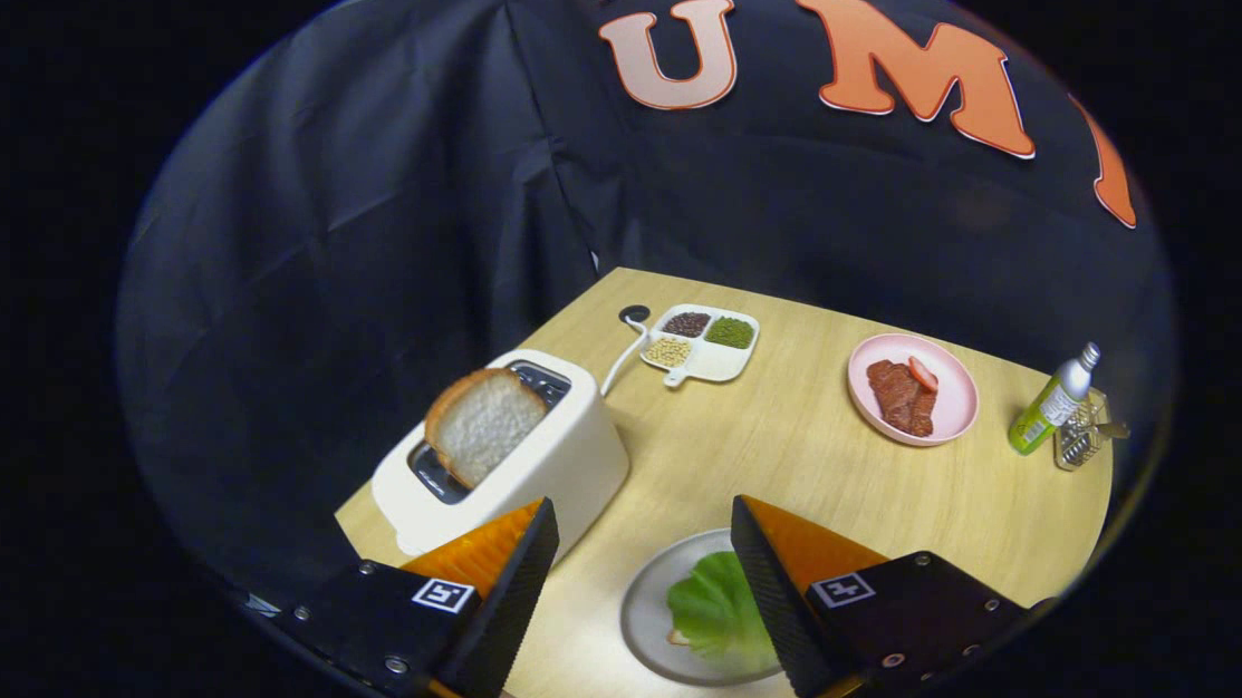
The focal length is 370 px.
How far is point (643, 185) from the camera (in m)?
0.791
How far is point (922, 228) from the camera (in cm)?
42.8
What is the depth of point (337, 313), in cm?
57.3
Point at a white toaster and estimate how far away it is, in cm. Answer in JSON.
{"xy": [568, 465], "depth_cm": 26.5}
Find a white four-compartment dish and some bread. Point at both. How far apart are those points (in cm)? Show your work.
White four-compartment dish: pixel (716, 361), depth ≈ 49.1 cm
Bread: pixel (483, 415), depth ≈ 22.8 cm
Gap in the image plane ≈ 20.9 cm
Depth gap = 49.1 - 22.8 = 26.3 cm
Distance = sqrt(gap in the image plane^2 + depth gap^2) = sqrt(20.9^2 + 26.3^2) = 33.6 cm
